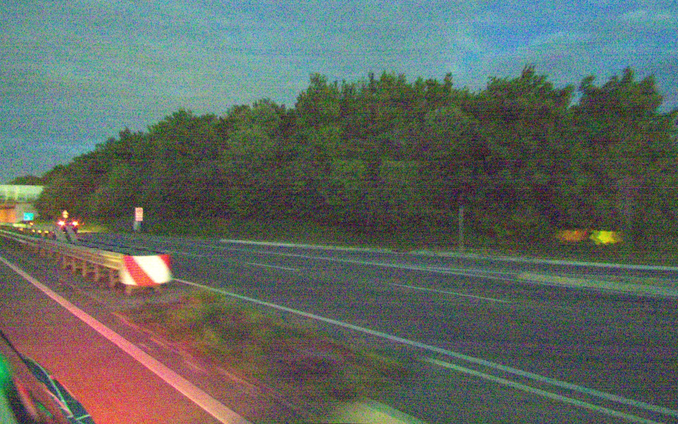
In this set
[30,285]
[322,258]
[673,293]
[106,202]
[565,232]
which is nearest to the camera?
[30,285]

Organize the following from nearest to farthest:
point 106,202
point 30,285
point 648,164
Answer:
point 30,285
point 648,164
point 106,202

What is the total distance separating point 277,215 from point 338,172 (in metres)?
8.24

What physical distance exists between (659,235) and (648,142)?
7.68 metres

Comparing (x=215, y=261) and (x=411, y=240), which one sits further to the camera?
(x=411, y=240)

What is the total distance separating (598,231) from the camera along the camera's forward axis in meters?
20.5

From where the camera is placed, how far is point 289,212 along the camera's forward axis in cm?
2936

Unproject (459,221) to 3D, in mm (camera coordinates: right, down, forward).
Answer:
(8597, 732, 24089)

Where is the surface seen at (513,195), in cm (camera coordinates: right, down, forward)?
(1187, -99, 2321)

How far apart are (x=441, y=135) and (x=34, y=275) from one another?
24714mm

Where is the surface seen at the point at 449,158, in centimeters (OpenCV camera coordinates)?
(789, -346, 2401)

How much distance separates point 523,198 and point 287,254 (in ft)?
49.6

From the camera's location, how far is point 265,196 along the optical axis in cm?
3149

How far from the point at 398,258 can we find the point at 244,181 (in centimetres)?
2185

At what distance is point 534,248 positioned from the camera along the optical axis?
67.6 feet

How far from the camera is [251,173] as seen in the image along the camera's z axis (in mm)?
35506

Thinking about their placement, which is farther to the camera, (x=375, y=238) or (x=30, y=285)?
(x=375, y=238)

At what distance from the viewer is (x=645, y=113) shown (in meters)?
27.2

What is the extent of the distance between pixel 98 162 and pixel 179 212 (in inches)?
1596

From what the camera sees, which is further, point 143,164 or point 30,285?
point 143,164

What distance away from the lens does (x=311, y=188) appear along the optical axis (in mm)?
27541

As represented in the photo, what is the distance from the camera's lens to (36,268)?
32.5 feet

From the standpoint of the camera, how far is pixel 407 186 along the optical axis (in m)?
26.8
